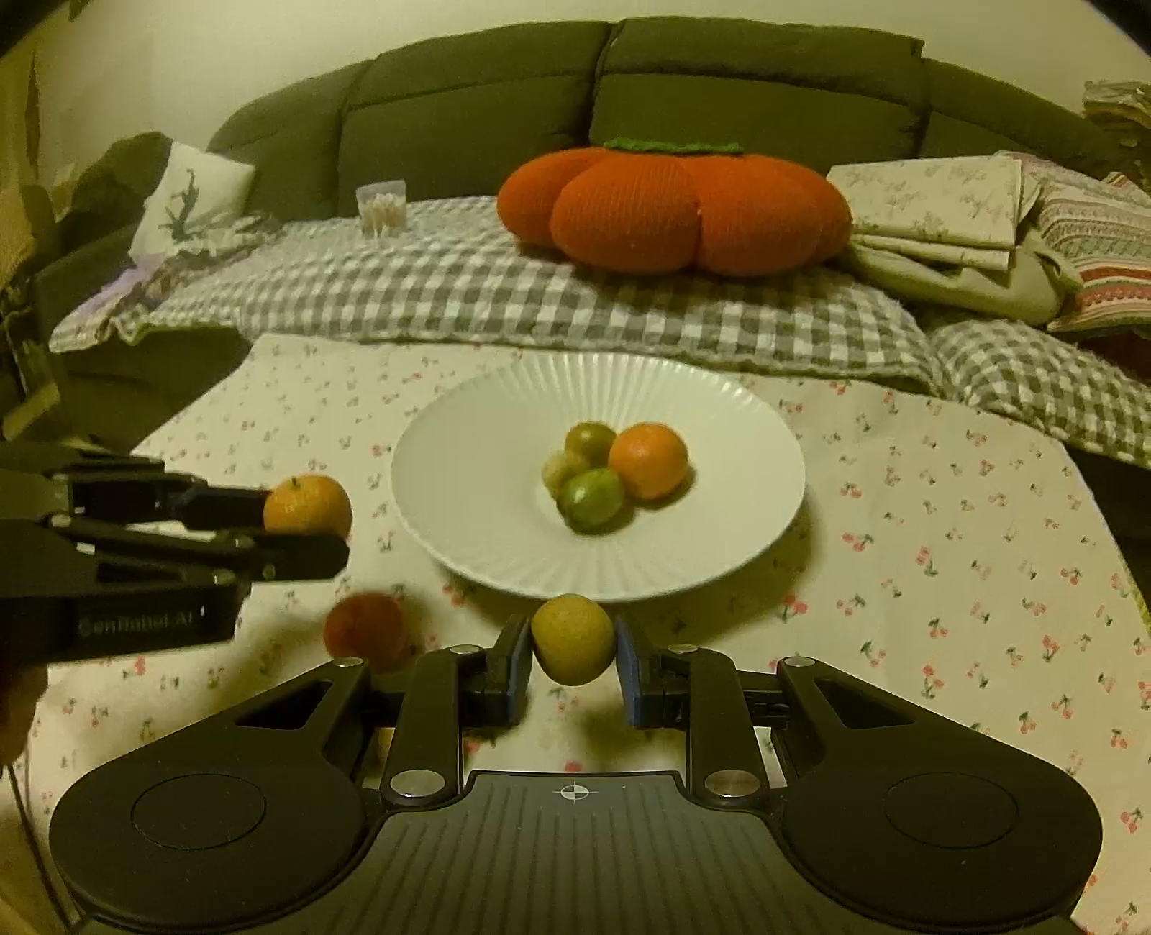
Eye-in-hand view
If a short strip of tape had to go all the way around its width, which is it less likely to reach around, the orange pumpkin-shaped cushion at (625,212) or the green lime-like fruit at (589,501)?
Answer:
the orange pumpkin-shaped cushion
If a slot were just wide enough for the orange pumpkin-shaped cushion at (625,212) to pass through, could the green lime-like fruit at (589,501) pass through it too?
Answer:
yes
